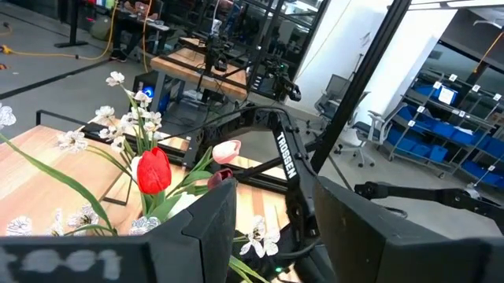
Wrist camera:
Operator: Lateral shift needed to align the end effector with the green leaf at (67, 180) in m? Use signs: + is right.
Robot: -0.163
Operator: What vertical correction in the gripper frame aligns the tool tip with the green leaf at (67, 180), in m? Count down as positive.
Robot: 0.044
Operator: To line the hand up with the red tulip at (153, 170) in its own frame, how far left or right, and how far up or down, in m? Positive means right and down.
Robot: [-0.110, 0.055]
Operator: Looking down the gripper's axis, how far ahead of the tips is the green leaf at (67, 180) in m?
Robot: 0.088
